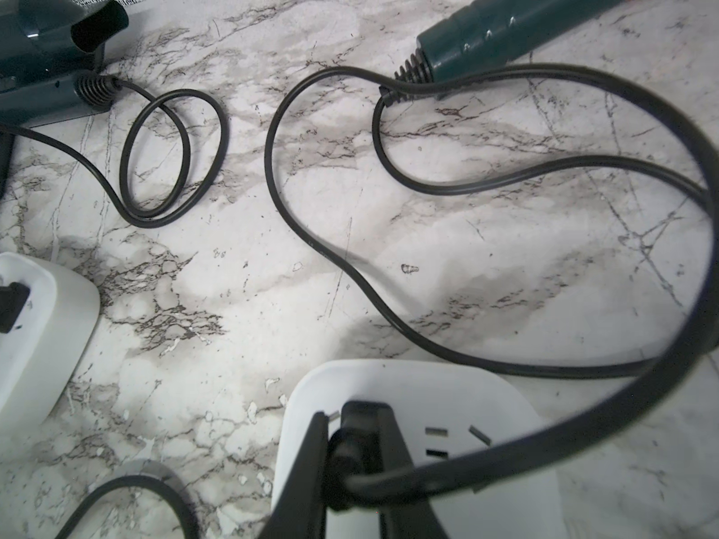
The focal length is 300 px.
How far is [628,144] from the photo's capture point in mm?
138

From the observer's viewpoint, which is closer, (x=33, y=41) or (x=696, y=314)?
(x=696, y=314)

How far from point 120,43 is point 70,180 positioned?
0.143m

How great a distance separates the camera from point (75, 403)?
0.626ft

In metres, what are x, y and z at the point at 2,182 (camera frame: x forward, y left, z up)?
(0.279, 0.337, 0.077)

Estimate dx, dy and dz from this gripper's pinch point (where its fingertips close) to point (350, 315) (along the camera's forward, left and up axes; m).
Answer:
(0.058, 0.004, 0.027)

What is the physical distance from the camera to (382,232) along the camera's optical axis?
161mm

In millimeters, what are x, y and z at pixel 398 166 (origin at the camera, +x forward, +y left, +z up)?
(168, -22, 54)

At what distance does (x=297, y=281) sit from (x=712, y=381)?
17.4 centimetres

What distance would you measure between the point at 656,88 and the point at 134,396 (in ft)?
1.025

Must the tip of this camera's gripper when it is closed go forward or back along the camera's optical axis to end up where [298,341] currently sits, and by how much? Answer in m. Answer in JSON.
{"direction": "forward", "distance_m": 0.062}

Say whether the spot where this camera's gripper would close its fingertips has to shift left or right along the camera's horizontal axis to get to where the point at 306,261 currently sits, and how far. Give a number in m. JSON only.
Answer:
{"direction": "left", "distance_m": 0.030}

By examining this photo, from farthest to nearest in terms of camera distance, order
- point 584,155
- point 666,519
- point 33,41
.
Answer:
point 33,41 > point 584,155 > point 666,519

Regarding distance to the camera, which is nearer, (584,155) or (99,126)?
(584,155)

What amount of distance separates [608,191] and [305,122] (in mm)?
169

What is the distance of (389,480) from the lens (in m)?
0.067

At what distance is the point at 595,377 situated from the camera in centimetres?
11.9

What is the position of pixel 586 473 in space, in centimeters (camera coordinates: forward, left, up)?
(11.4, -8.4, -7.0)

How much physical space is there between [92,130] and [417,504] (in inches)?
14.12

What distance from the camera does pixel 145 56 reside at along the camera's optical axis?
0.271m

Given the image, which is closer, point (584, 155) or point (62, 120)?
point (584, 155)

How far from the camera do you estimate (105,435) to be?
0.178 metres

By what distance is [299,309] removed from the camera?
0.163 metres

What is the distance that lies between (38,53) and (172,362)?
29.8 cm

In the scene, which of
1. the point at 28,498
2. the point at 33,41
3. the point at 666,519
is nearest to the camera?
the point at 666,519

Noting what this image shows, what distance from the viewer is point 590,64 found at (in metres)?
0.151

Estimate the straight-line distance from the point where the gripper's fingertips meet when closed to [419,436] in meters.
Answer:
0.028
